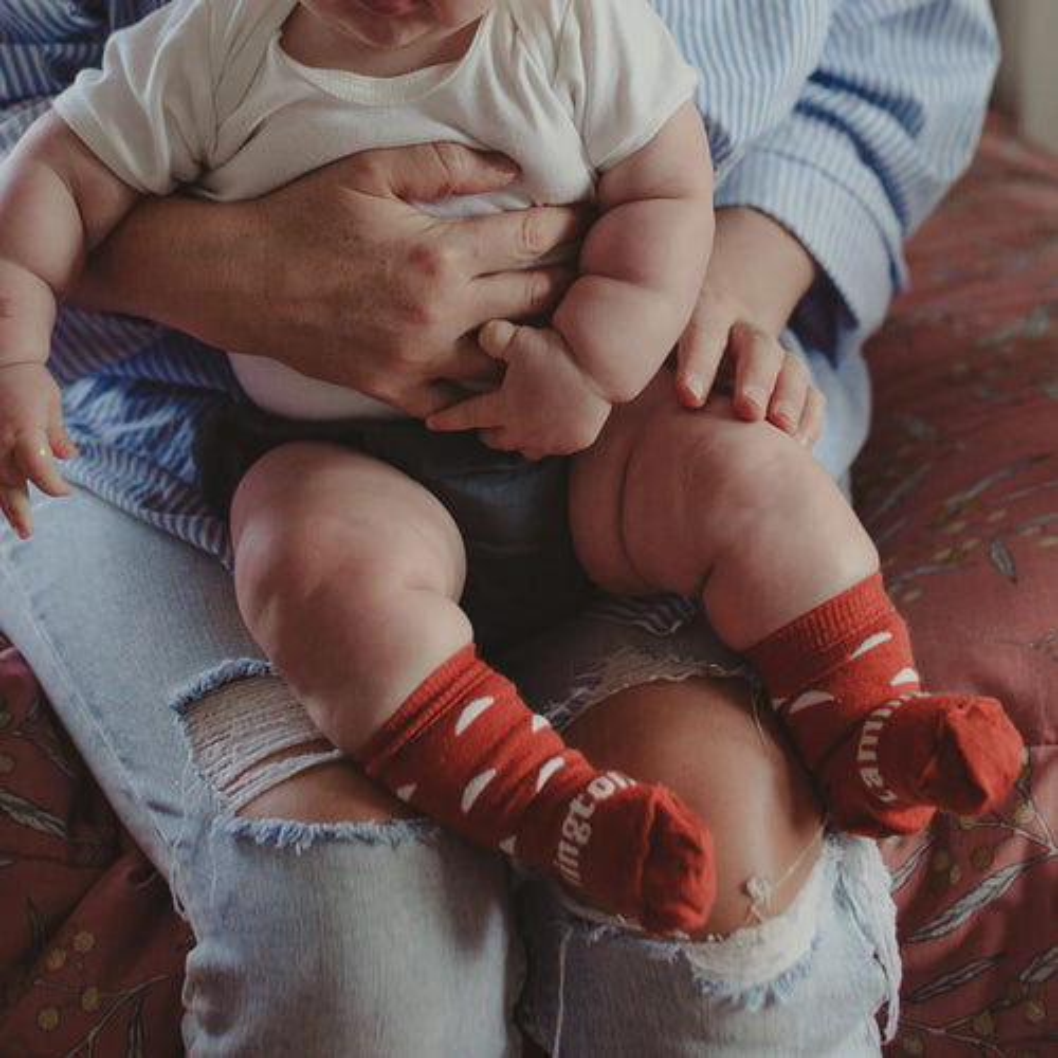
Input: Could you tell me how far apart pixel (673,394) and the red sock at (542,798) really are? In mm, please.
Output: 174
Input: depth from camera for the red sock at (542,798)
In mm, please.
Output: 554
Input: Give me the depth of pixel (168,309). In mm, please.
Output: 657
